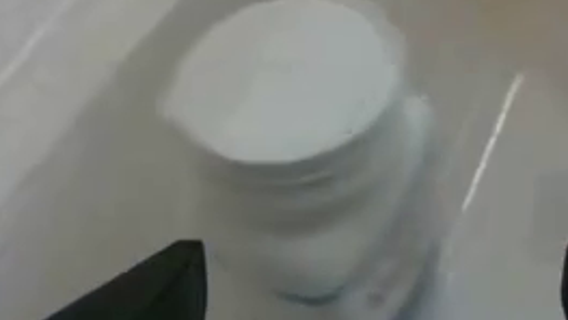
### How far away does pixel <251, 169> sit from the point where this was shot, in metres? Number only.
0.115

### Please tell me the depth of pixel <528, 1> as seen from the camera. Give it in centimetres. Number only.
24.4

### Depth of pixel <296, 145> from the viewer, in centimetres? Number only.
11.4

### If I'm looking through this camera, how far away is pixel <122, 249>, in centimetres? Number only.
21.8

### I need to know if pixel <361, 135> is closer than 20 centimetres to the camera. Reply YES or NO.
YES.

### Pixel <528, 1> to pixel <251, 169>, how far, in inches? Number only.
6.6

